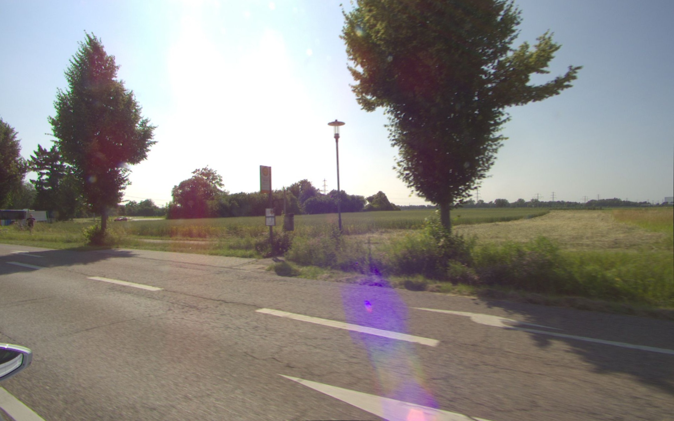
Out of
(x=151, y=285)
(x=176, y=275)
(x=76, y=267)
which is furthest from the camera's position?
(x=76, y=267)

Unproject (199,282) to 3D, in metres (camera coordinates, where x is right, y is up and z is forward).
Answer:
(-3.32, -1.52, 8.26)

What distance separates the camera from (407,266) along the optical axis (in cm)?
975

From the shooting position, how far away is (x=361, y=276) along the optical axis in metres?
9.31

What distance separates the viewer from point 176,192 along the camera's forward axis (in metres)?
74.4

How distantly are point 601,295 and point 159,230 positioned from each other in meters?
27.4

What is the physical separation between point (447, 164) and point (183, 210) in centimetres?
6732

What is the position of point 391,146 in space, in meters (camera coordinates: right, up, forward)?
(1.62, 2.02, 10.26)

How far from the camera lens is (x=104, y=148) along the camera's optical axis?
19.8m

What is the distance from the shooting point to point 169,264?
1152cm

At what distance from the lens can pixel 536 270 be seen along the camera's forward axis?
812 cm

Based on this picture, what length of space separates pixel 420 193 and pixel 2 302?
30.1ft

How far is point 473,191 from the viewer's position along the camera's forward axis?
9.26 metres

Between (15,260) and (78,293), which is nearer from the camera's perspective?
(78,293)

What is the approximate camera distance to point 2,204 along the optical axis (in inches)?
1190

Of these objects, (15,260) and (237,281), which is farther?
(15,260)

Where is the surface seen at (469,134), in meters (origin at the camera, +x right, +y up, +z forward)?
(3.10, 1.87, 8.12)

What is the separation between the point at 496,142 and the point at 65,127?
22188 millimetres

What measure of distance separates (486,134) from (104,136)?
20319 mm

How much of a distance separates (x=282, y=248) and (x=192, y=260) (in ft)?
11.0

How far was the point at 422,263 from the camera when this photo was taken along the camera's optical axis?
375 inches

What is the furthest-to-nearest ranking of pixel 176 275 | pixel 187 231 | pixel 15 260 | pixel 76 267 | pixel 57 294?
1. pixel 187 231
2. pixel 15 260
3. pixel 76 267
4. pixel 176 275
5. pixel 57 294

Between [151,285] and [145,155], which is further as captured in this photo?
[145,155]
